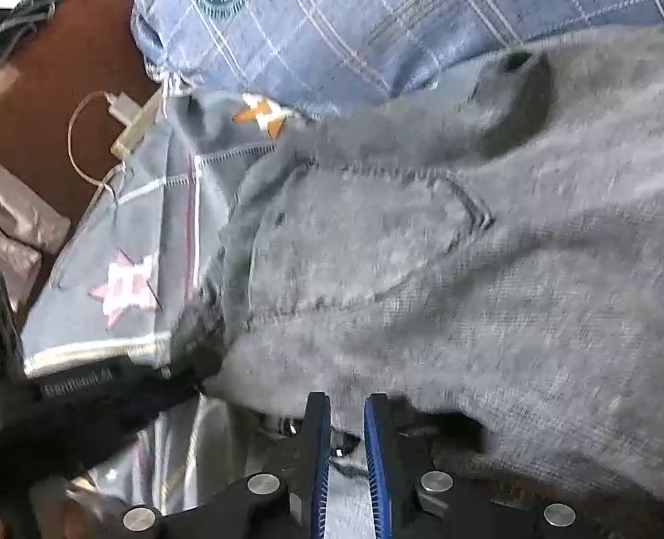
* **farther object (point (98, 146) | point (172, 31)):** point (98, 146)
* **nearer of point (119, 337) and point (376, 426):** point (376, 426)
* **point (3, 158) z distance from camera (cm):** 47.4
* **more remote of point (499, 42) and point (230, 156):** point (230, 156)
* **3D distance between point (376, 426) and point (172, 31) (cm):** 62.6
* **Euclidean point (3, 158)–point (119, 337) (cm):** 41.5
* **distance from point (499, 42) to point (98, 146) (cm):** 61.2
